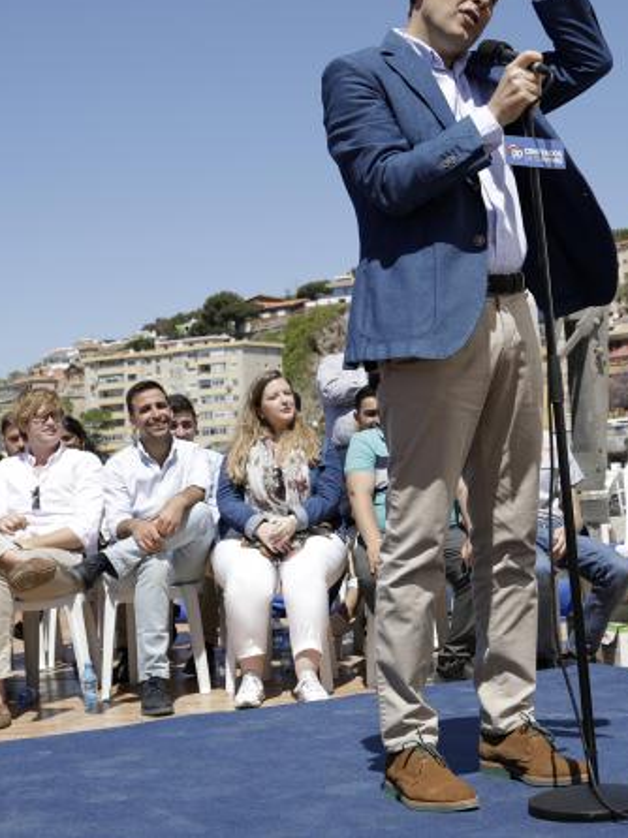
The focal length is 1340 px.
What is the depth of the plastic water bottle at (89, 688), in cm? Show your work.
Edge pixels: (87, 664), (91, 713)
Actual size ~ 21.0 cm
Apparent size = sqrt((91 - 87)**2 + (713 - 664)**2) = 49 px
Depth = focal length * actual size / apparent size = 1340 * 21.0 / 49 = 574.3 cm
